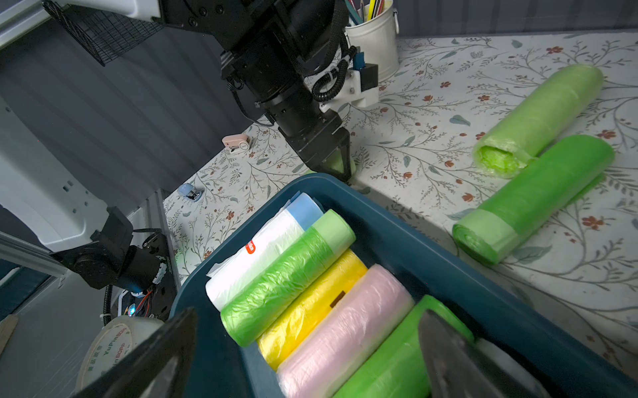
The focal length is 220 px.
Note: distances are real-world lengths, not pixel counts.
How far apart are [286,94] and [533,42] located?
0.43m

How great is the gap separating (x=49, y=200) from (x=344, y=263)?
0.35 meters

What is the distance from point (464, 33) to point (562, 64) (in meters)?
0.23

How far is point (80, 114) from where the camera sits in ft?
1.62

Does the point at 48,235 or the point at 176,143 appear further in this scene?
the point at 176,143

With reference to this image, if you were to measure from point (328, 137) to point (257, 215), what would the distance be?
0.418 ft

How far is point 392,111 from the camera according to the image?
0.41m

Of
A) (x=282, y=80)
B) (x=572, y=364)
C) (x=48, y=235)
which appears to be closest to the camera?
(x=572, y=364)

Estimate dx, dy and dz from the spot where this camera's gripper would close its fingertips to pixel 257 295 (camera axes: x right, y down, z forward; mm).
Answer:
(-49, 36, 112)

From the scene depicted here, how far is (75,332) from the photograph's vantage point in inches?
16.20

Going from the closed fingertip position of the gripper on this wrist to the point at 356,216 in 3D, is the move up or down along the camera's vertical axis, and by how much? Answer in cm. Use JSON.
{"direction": "up", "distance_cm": 2.8}

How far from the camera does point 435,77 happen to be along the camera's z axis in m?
0.42

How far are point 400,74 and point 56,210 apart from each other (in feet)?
1.95

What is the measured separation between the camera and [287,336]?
212 millimetres

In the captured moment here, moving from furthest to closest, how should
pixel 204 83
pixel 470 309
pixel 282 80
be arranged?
pixel 204 83 → pixel 282 80 → pixel 470 309

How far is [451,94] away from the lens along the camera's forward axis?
37.5 cm

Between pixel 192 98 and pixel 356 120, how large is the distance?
17.69 inches

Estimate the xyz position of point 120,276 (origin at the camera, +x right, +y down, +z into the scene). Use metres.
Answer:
(-0.292, 0.117, 0.346)

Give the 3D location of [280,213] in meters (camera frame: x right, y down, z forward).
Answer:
(-0.033, 0.019, 0.257)

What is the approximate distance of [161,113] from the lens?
0.58 m

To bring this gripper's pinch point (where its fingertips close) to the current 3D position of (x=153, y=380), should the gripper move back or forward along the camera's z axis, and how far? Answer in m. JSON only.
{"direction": "back", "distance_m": 0.023}

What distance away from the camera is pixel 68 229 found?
0.929ft

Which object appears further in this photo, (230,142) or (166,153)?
(166,153)

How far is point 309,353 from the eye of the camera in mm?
188

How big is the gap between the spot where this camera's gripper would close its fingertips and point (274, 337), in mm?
144

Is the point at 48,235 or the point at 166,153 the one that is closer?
the point at 48,235

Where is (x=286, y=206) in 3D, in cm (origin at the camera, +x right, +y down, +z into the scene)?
(-2.6, 1.1, 26.1)
